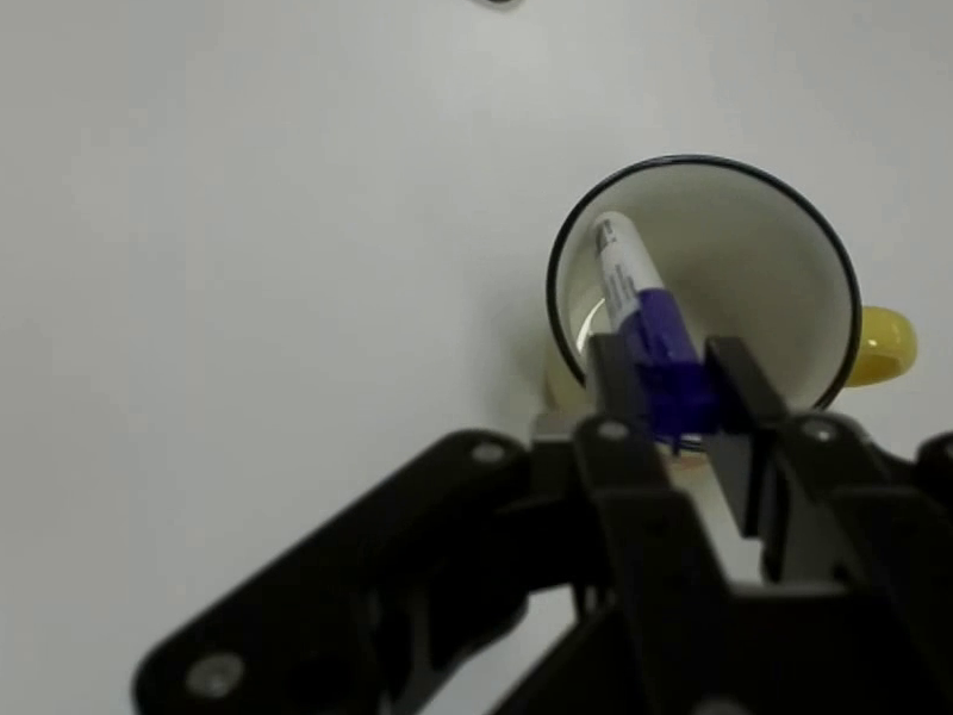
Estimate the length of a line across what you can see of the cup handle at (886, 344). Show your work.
Actual span ≈ 2.4 cm
Edge pixels: (878, 382), (894, 311)
Span in the image = √((894 - 878)² + (382 - 311)²) = 73 px
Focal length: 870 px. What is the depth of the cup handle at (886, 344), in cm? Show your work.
Depth = focal length × actual span / span in the image = 870 × 2.4 / 73 = 28.6 cm
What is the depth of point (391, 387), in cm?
34.1
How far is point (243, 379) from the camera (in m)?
0.341
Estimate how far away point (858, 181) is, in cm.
37.7
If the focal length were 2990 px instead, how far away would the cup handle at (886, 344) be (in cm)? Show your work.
Depth = focal length × actual span / span in the image = 2990 × 2.4 / 73 = 98.3 cm
